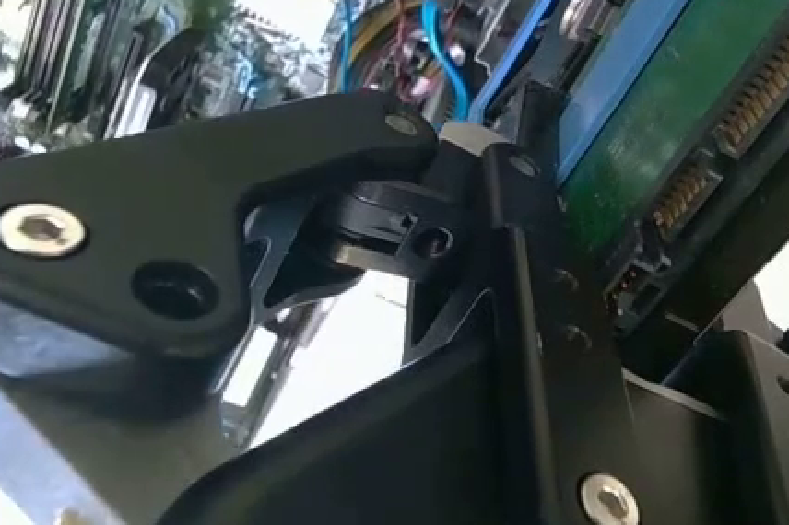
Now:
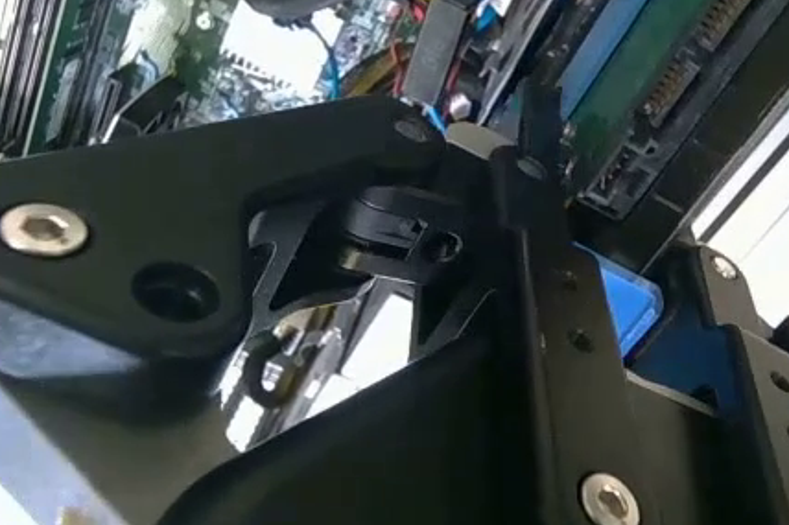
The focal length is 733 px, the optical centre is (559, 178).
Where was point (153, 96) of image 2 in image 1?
[174, 47]
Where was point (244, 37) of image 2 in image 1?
out of view
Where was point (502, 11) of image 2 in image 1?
out of view
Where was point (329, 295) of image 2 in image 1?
on the gripper
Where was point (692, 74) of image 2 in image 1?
moved
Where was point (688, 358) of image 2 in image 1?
on the gripper
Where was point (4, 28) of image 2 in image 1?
out of view
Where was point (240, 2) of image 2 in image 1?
out of view
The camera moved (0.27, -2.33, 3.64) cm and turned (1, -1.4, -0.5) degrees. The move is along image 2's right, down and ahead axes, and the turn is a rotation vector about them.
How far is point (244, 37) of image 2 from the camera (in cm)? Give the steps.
In image 1: out of view, so can't triangulate
Depth ≈ 33.6 cm
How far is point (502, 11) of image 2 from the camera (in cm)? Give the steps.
In image 1: out of view, so can't triangulate
Depth ≈ 27.8 cm
